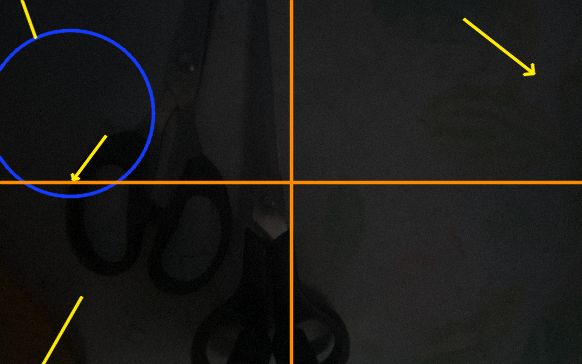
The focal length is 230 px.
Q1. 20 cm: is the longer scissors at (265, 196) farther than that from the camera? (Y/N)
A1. N.

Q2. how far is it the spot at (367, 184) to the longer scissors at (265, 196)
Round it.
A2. 4 cm.

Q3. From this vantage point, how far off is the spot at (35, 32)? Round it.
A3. 7 cm.

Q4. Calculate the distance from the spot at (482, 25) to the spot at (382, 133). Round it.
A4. 5 cm.

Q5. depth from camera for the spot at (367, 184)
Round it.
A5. 9 cm.

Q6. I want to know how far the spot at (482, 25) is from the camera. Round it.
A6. 9 cm.

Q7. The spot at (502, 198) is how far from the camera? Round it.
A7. 10 cm.

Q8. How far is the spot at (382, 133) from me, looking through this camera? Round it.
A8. 9 cm.

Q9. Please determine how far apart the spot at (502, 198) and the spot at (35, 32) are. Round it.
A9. 18 cm.

